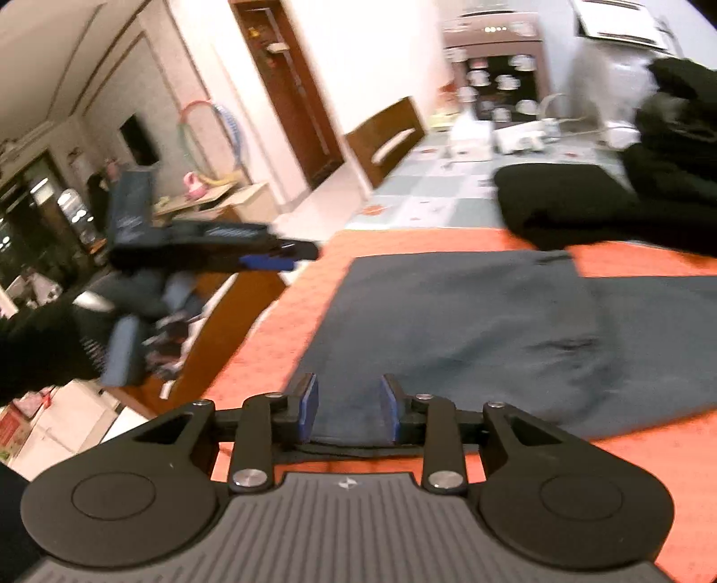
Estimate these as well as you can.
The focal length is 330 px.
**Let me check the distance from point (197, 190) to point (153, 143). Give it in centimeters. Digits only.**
108.1

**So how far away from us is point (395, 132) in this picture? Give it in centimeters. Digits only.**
93.6

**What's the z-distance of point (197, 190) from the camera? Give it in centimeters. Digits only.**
286.0

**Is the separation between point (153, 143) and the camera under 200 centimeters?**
nope

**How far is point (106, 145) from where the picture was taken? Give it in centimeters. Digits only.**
332.0

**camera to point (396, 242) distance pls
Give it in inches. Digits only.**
22.7

